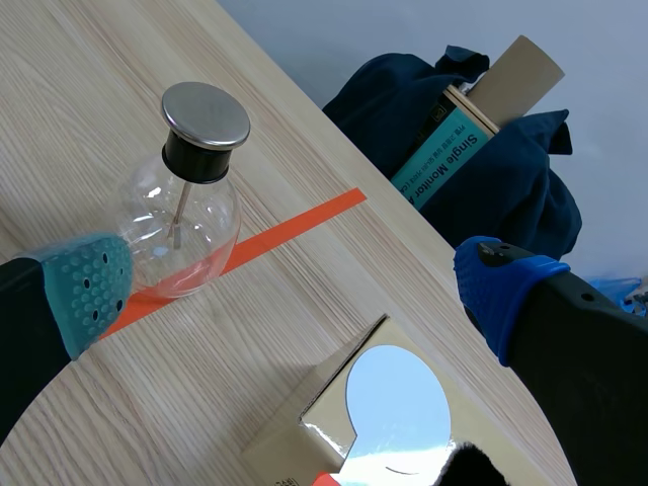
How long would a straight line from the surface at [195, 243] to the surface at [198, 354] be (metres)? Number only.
0.090
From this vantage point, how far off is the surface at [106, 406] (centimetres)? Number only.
25.1
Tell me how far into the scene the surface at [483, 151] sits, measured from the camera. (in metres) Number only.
0.520
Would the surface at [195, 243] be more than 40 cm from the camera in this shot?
No
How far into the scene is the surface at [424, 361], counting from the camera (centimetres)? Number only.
25.2
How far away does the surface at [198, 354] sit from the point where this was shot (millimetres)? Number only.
296
